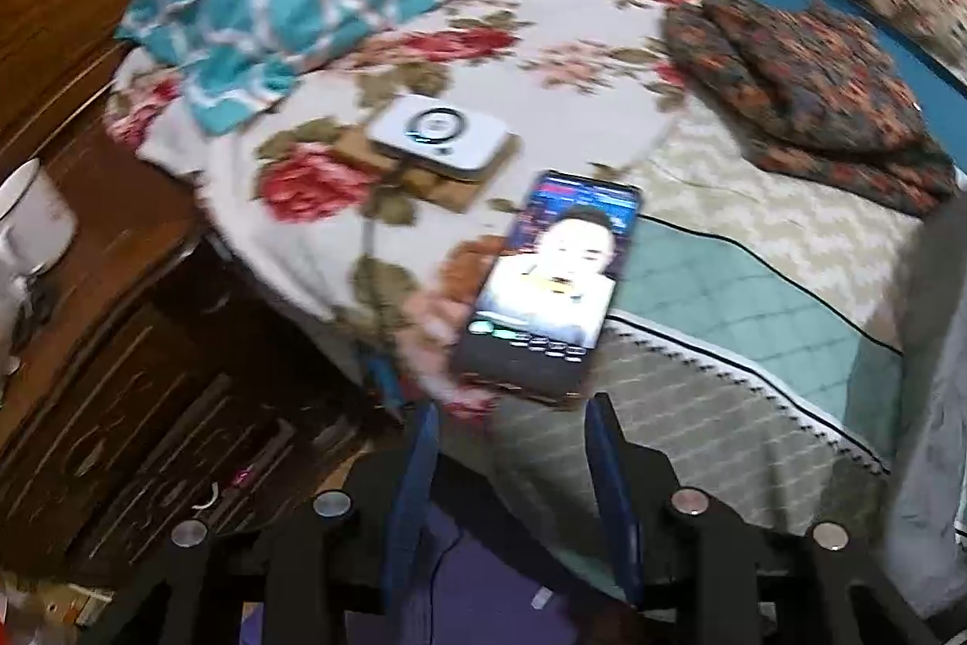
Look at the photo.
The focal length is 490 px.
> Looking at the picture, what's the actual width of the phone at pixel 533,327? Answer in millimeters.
66
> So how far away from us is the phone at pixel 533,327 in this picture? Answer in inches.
9.6
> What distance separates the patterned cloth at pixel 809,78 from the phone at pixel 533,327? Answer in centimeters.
28.4
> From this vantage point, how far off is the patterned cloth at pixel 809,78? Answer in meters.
0.289
